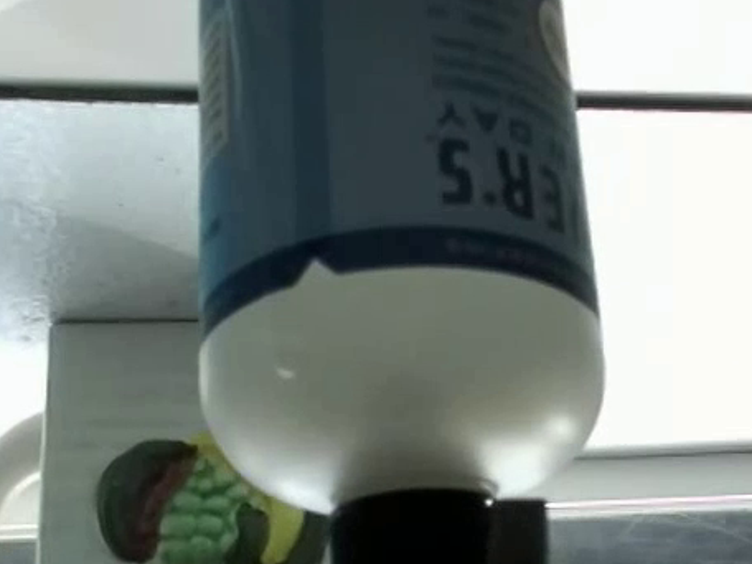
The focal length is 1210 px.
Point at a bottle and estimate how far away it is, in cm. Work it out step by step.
Location: (401, 350)
Edges: (202, 226), (586, 226)
Size in the image = 586 - 202 = 384 px
Physical size ~ 6.1 cm
Depth = focal length * physical size / size in the image = 1210 * 6.1 / 384 = 19.2 cm
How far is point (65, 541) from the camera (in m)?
0.383
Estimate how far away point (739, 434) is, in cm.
61.5
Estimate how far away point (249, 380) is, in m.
0.182
